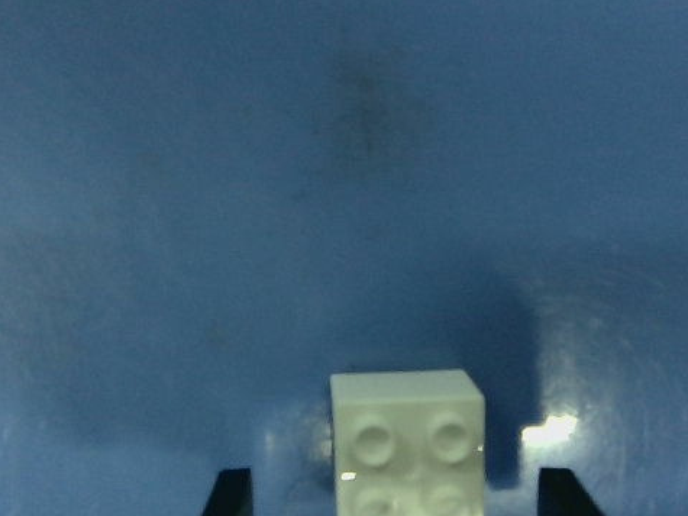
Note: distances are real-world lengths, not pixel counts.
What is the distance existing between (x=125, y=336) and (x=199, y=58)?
0.072m

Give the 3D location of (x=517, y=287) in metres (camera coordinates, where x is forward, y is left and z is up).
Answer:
(0.173, -0.045, -0.008)

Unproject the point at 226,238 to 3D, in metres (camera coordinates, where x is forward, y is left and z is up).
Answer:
(0.169, 0.029, 0.005)

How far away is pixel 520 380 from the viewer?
0.177m

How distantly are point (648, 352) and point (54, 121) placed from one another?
0.532ft

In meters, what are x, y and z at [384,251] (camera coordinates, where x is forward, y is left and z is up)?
(0.170, -0.010, 0.002)

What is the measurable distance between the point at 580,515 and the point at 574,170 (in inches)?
3.25

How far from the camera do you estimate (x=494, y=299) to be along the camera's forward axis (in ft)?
0.567

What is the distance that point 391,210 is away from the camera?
6.64 inches

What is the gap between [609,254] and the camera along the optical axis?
17.2 cm

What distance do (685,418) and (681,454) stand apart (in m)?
0.010

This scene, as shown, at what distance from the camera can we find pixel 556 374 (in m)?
0.177

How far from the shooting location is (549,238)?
17.1 centimetres

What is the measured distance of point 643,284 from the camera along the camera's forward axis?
6.83 inches

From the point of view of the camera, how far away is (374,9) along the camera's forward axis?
16.1 centimetres

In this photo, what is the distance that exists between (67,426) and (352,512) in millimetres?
78

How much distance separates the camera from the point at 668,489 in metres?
0.183

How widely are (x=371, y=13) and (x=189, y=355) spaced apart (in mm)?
97
